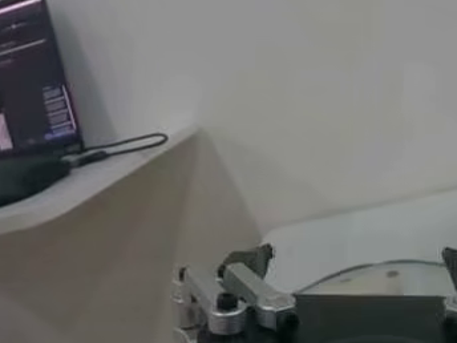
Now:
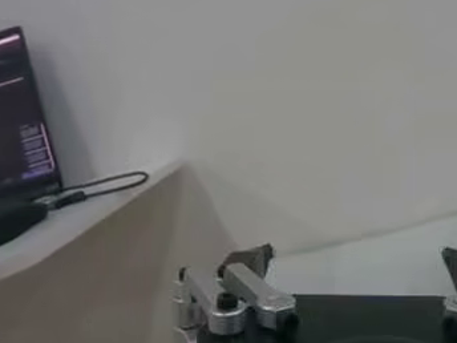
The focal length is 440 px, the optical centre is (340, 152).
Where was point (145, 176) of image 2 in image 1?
[164, 137]
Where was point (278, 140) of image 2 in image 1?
[293, 106]
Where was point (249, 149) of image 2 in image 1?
[264, 115]
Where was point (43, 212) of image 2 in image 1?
[66, 169]
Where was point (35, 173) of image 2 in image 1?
[57, 134]
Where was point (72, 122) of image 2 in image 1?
[92, 86]
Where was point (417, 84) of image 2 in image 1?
[434, 53]
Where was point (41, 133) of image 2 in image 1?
[63, 95]
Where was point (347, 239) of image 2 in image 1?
[359, 207]
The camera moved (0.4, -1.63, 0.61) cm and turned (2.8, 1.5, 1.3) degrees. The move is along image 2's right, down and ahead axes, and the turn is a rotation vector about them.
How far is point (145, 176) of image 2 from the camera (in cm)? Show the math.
In image 1: (164, 137)
Lens distortion: small
With the camera's turn undone = (164, 137) rotated by (-2.8, -1.5, -1.3) degrees = (150, 163)
Disparity in y = 163 - 176 = -13 px
Pixels from centre = 163 - 152 = 11 px
Depth = (focal length * move down - pixels from centre * move ahead) / disparity = (440 * (-1.63) - 11 * 0.61) / (-13) = (-717.2 - 6.71) / (-13) = -723.91 / (-13) = 55.7 cm
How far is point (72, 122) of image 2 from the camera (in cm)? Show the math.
In image 1: (92, 86)
Lens distortion: small
With the camera's turn undone = (92, 86) rotated by (-2.8, -1.5, -1.3) degrees = (77, 113)
Disparity in y = 113 - 122 = -9 px, too small to triangulate
Depth by eye: about 70.8 cm
